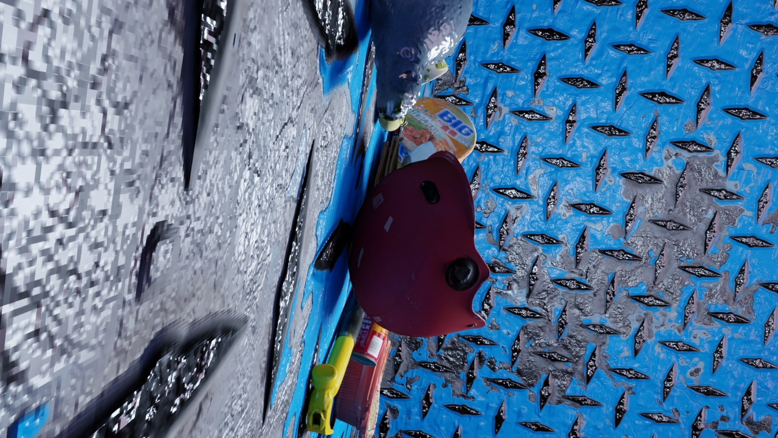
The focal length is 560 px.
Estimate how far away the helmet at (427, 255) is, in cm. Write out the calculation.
Edges: (440, 151), (440, 335)
Real size ~ 23.1 cm
Apparent size = 335 - 151 = 184 px
Distance from the camera = focal length * real size / apparent size = 560 * 23.1 / 184 = 70.3 cm
